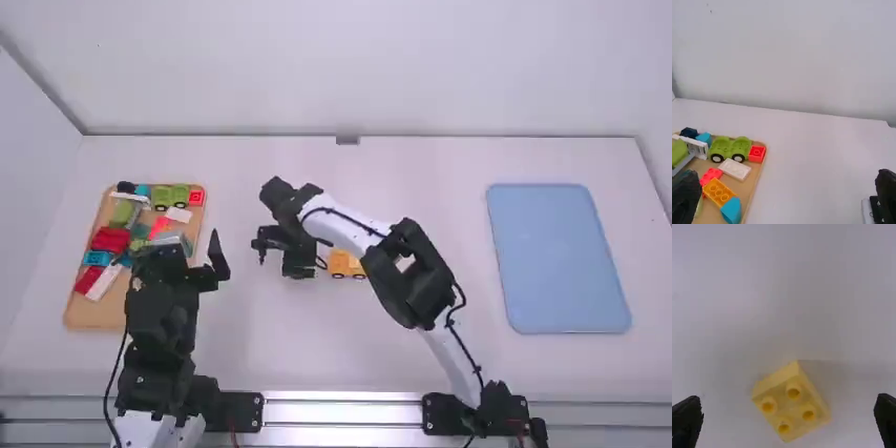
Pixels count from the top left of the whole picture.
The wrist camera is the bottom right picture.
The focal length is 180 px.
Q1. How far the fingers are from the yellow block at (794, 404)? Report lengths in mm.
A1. ~6 millimeters

